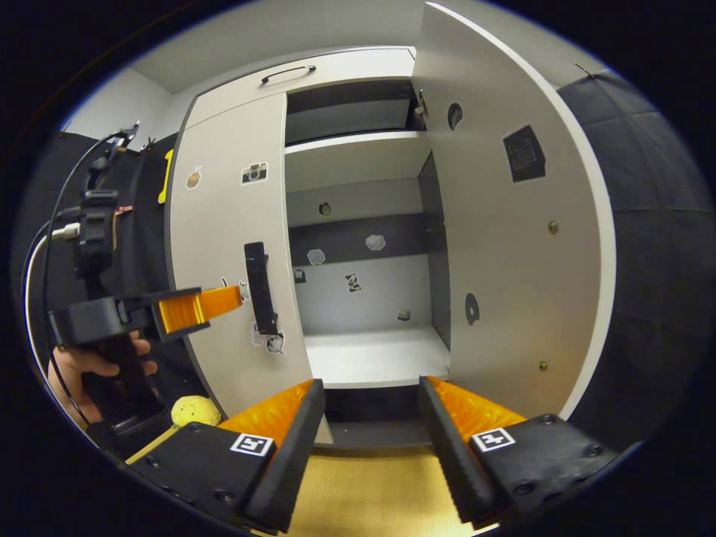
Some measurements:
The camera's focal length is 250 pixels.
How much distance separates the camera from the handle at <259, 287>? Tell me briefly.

Around 28.7 cm.

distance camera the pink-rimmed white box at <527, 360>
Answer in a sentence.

I can't answer that: there isn't a pink-rimmed white box in the photo.

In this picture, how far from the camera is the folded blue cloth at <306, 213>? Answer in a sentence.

This photo doesn't show any folded blue cloth.

